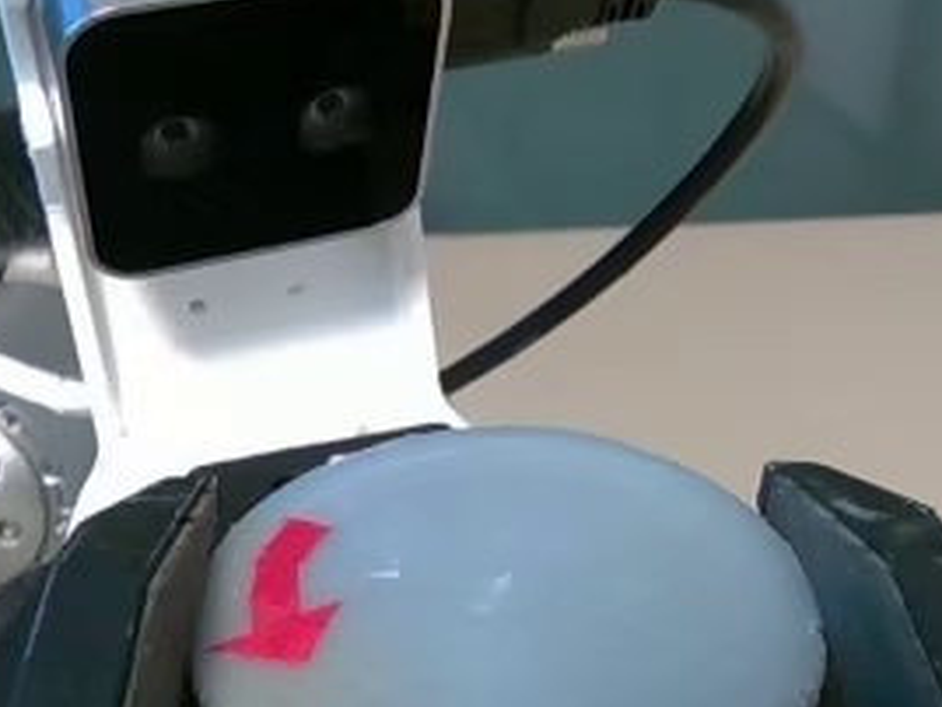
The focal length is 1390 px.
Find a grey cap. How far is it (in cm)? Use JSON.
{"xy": [513, 663], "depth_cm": 10.5}
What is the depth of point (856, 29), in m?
1.41
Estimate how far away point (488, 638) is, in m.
0.11
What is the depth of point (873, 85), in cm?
144.5
